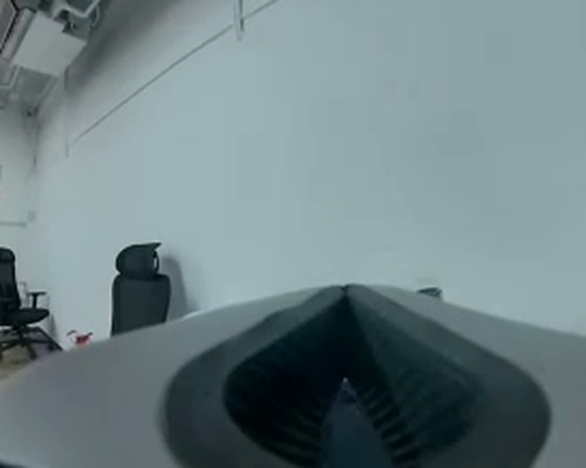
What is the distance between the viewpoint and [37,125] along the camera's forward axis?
388.3 centimetres

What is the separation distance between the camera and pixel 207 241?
1.485m

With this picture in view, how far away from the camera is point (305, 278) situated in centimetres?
116.1

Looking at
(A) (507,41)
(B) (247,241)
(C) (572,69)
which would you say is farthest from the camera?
(B) (247,241)

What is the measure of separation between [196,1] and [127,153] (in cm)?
104.9

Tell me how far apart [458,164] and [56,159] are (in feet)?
12.416

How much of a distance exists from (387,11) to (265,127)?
63.8 centimetres

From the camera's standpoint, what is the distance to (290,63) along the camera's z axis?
112.0 centimetres

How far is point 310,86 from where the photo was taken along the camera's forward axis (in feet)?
3.530

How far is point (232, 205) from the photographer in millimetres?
1364

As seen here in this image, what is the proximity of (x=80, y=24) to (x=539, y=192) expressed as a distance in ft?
10.568

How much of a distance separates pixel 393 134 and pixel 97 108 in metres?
2.477

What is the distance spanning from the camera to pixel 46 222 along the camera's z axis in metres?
3.359

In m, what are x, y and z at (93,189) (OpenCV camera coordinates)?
(-1.544, -0.260, 2.356)

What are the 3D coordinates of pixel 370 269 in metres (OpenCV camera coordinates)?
(0.234, 0.115, 1.008)

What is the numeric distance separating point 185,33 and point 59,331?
3338mm

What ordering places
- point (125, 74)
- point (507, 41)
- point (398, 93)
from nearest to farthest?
point (507, 41), point (398, 93), point (125, 74)

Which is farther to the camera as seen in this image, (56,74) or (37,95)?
(37,95)

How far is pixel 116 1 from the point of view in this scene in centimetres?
225.7

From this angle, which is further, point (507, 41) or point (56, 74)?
point (56, 74)

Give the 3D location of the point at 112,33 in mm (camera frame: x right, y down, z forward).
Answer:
(-1627, -1597, 2269)

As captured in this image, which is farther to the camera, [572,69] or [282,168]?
[282,168]

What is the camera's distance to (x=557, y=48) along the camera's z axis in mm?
580
